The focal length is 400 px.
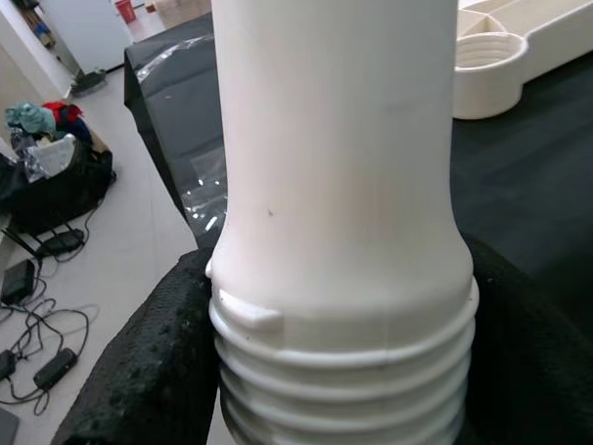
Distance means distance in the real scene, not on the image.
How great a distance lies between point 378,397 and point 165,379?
3.1cm

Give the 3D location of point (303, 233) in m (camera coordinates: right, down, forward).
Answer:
(0.001, 0.002, 0.060)

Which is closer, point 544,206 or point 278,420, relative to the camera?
point 278,420

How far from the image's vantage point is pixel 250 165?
2.51 inches

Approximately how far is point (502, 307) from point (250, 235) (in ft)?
0.145

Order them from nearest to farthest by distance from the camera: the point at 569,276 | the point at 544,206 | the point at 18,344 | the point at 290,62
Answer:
1. the point at 290,62
2. the point at 569,276
3. the point at 544,206
4. the point at 18,344

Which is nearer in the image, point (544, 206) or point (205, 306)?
point (205, 306)

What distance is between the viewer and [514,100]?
24.0 cm

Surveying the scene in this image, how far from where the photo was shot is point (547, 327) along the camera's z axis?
0.060 m

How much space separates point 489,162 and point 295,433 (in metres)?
0.197

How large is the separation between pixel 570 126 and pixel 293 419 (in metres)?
0.234

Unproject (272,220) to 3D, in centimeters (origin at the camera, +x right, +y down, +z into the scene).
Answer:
(-0.4, 0.0, 6.2)

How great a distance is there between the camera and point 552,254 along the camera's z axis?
0.163 m

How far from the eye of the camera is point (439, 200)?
63 millimetres

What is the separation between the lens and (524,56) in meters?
0.228

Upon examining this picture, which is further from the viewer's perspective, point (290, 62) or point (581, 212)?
point (581, 212)

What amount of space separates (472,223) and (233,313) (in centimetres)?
15.5

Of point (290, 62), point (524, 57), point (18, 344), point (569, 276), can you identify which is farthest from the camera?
point (18, 344)

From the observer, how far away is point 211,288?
75 millimetres

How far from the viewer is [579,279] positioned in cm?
15.4

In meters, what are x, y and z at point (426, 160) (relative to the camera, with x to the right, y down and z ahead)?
(0.020, -0.009, 0.060)

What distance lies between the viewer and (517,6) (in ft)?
0.948
